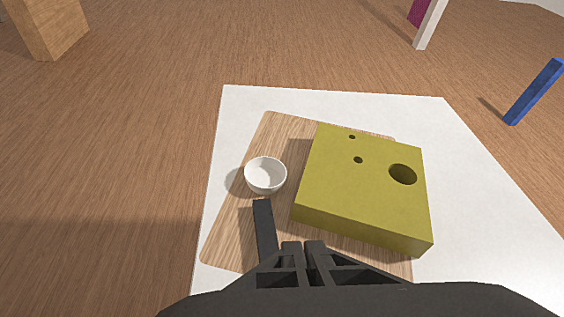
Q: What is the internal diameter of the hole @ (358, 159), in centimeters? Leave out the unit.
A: 1.5
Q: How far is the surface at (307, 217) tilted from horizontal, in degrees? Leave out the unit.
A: 90
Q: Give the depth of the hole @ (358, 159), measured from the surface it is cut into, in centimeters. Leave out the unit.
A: 1.2
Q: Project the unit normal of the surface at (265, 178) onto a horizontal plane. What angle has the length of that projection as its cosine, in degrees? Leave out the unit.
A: 90
